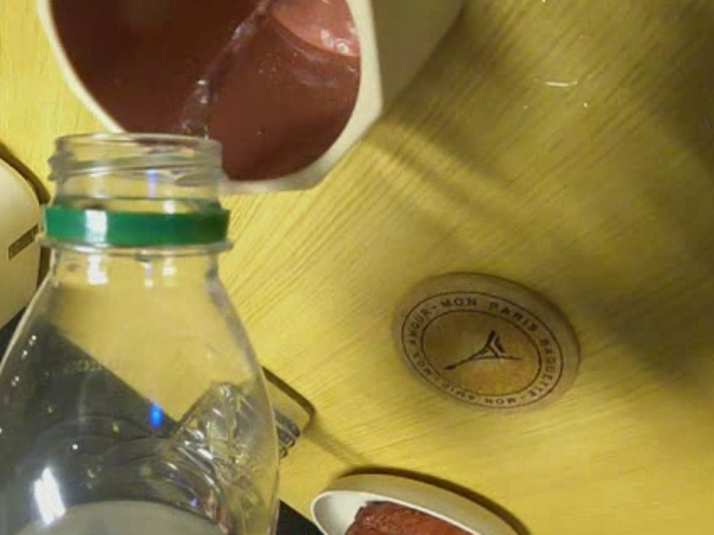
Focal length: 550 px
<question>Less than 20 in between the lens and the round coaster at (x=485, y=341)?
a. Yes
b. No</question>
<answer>a</answer>
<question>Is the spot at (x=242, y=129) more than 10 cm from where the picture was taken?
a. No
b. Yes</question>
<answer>b</answer>
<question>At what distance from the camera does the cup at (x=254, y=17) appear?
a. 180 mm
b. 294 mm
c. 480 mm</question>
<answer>a</answer>
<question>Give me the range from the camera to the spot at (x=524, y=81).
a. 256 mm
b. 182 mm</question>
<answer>b</answer>
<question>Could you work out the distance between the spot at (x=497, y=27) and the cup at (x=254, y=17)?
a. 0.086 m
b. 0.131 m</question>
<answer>a</answer>
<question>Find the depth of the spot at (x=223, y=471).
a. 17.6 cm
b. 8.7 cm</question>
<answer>b</answer>
